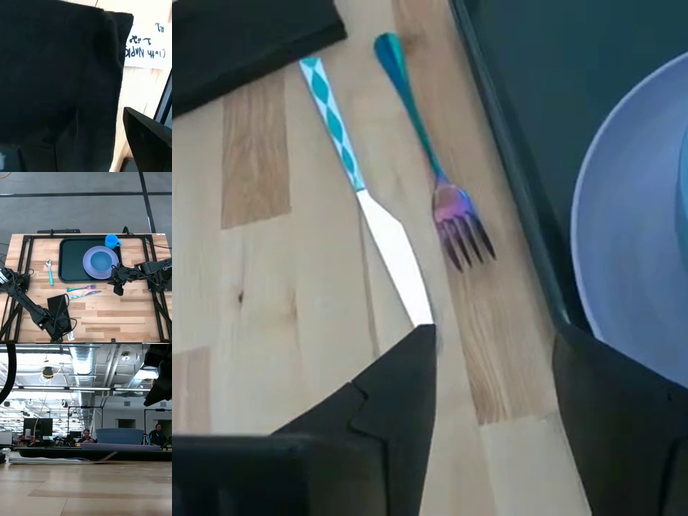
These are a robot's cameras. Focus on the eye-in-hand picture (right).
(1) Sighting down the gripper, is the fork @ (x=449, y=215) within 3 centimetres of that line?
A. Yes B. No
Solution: A.
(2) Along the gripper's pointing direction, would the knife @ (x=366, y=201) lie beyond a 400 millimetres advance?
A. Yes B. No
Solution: B.
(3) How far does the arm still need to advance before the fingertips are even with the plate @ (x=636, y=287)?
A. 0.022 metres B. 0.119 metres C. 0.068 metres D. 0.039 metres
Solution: B.
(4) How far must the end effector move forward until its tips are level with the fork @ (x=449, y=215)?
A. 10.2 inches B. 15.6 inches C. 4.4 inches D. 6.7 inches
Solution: D.
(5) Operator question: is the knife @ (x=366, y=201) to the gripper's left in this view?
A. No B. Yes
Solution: B.
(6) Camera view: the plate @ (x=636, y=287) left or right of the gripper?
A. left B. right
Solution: B.
